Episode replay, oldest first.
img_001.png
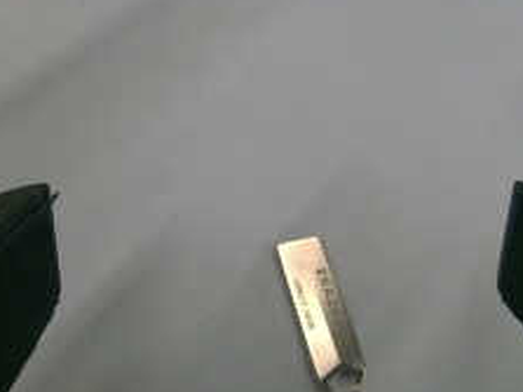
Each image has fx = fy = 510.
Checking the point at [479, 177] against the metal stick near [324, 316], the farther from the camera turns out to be the point at [479, 177].
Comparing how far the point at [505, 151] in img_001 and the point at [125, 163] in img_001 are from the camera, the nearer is the point at [125, 163] in img_001.
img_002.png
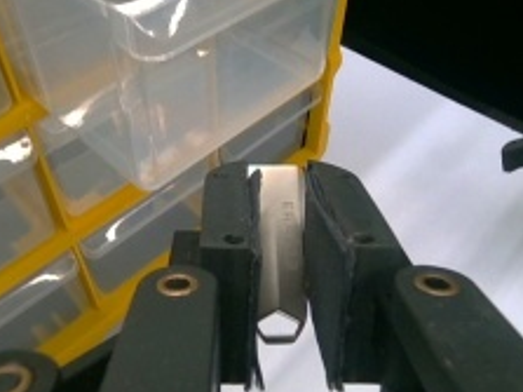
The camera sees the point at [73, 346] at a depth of 0.350 m.
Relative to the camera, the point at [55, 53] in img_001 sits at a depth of 0.155 m.
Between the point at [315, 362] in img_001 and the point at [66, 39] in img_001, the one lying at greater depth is the point at [66, 39] in img_001.
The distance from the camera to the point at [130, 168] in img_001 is 0.140 m.
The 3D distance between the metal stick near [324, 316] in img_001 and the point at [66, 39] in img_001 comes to 0.116 m.
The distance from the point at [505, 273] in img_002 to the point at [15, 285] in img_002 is 0.376 m.
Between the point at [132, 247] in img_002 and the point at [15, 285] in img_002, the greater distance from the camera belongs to the point at [132, 247] in img_002.
